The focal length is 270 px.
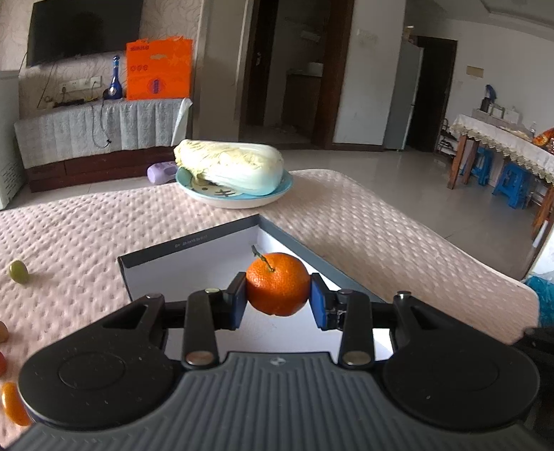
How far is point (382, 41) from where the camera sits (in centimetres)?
217.8

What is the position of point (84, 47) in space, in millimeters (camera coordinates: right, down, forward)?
(-1342, -1216, 1143)

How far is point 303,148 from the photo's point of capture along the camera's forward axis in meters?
2.667

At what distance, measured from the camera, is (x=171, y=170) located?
1.505 metres

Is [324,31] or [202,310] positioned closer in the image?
[202,310]

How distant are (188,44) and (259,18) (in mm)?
2070

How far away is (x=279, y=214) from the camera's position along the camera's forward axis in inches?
16.22

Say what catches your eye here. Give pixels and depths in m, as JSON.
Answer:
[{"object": "pink quilted table cover", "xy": [369, 221], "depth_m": 0.422}, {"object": "orange bag", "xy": [157, 70], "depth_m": 1.254}, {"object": "orange mandarin", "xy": [277, 284], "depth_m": 0.128}, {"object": "napa cabbage", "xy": [229, 164], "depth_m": 0.411}, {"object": "blue plate", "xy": [279, 191], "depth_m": 0.436}, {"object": "white floor", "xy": [194, 261], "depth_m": 0.272}]

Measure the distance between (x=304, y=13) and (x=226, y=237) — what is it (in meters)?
3.750

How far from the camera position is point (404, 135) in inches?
123.89

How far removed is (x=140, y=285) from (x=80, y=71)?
202.3 cm

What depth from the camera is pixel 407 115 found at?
9.693 feet

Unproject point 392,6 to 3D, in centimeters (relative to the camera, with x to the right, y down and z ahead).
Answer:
(126.9, -238.4, 195.3)

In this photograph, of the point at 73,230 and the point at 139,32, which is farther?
the point at 139,32

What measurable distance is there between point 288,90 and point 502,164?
122.42 inches

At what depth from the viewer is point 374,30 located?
6.794 feet

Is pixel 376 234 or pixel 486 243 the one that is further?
pixel 486 243

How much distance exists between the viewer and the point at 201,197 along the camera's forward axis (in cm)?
36.9
